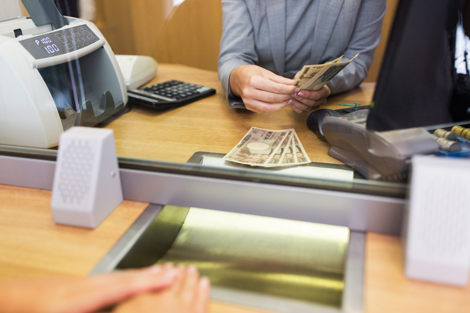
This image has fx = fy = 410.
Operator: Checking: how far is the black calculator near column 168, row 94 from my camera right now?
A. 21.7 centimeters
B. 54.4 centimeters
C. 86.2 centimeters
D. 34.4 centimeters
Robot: C. 86.2 centimeters
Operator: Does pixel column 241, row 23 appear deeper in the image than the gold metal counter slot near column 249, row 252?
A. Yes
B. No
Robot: A. Yes
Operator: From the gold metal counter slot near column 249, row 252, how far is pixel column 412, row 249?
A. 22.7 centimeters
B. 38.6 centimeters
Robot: A. 22.7 centimeters
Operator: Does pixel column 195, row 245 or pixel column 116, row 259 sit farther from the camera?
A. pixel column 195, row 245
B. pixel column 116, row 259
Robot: A. pixel column 195, row 245
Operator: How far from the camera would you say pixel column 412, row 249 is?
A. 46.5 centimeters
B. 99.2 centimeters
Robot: A. 46.5 centimeters
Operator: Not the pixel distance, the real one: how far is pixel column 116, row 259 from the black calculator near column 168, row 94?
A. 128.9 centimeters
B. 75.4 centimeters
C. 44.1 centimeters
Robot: C. 44.1 centimeters
